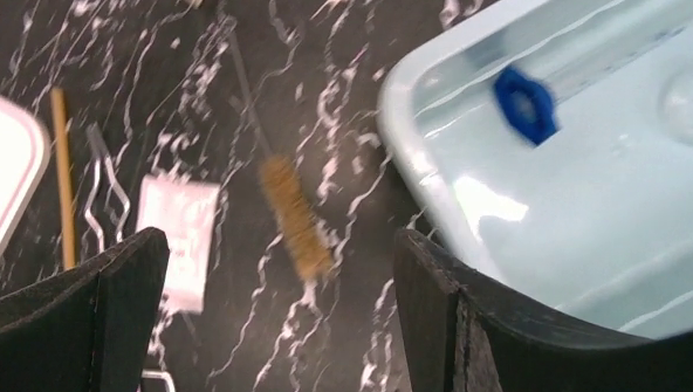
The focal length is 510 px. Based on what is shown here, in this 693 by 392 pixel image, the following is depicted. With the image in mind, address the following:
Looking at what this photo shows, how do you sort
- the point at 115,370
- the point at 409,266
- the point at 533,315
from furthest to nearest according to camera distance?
the point at 409,266 > the point at 115,370 > the point at 533,315

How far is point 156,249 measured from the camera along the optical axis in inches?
5.39

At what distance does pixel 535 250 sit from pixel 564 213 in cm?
3.3

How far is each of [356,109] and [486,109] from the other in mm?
91

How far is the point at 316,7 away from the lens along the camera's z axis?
0.37 m

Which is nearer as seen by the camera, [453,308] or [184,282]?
[453,308]

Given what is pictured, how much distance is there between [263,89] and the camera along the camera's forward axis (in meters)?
0.37

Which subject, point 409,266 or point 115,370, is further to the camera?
point 409,266

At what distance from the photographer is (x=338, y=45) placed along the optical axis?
37.1 cm

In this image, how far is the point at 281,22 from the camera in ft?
1.22

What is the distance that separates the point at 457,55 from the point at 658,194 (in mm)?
220

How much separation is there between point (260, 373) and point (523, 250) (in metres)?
0.21

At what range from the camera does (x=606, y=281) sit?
1.197ft

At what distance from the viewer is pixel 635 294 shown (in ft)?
1.18

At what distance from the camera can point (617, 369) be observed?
0.05 metres

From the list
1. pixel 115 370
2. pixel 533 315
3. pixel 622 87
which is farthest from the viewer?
pixel 622 87

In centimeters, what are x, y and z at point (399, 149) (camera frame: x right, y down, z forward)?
(2.3, -2.1, 22.7)

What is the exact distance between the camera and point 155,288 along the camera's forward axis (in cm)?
13.6

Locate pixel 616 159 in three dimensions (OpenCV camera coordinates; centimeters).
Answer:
(18.5, -2.5, 36.3)

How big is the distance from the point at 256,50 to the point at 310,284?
17.8cm

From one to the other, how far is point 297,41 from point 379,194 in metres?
0.13

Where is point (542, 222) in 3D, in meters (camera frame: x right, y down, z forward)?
(0.135, 0.018, 0.364)

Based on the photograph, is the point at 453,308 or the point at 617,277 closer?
the point at 453,308
